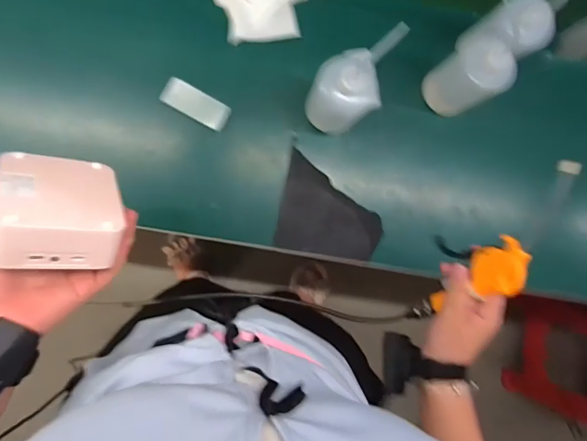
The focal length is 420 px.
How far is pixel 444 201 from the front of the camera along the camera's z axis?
2.210 ft

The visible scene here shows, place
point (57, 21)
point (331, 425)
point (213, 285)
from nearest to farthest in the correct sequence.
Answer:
point (331, 425) < point (57, 21) < point (213, 285)

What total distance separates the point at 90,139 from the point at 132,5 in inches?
8.48

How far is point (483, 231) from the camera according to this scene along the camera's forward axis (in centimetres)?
67.2

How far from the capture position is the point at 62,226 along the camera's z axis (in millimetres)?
346

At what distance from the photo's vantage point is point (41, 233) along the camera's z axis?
343 mm

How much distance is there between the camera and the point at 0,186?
0.369 metres

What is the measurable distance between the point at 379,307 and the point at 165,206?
2.670ft

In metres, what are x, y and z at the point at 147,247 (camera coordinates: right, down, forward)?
(-0.434, 0.075, 1.299)

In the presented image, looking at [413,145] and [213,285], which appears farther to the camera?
[213,285]

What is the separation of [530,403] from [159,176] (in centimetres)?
135.6

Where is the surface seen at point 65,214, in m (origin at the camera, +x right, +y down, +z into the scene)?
(-0.186, -0.006, 0.358)

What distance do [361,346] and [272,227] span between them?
23.3 centimetres

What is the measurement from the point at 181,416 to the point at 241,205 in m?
0.438

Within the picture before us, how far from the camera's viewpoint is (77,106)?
644 millimetres

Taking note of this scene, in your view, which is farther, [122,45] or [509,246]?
[122,45]

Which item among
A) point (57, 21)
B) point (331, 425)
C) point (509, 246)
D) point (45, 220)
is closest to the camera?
point (331, 425)

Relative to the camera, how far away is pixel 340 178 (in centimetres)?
65.9

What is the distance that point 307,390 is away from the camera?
0.311 m

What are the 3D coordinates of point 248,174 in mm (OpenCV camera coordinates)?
(-70, -75, 669)

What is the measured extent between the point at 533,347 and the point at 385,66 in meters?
1.124

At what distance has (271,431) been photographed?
0.876ft
